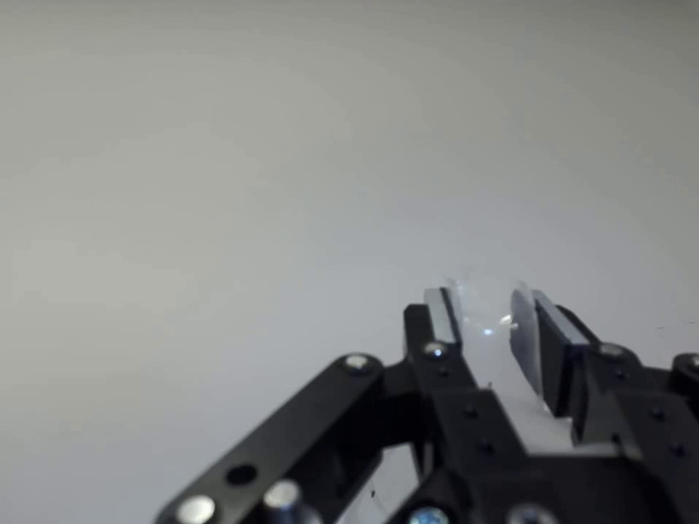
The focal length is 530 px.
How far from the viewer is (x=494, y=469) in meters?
0.080

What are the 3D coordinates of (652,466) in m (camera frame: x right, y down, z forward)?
(0.046, 0.031, 0.078)

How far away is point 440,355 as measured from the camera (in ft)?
0.403

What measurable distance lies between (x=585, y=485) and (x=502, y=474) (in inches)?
0.71

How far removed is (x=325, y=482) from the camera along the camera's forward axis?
103 mm

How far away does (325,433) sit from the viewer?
9.9 centimetres

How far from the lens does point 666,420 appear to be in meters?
0.091

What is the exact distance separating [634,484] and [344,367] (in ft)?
0.199

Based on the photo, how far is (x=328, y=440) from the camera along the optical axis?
0.100 m

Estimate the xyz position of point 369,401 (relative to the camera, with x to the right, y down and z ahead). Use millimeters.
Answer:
(4, 29, 113)

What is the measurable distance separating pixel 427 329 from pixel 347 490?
0.046 metres

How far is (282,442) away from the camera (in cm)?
9.6

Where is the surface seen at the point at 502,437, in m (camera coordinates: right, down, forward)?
(0.026, 0.030, 0.089)

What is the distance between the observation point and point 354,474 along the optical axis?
0.118 metres

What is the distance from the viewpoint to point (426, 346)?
0.417 ft
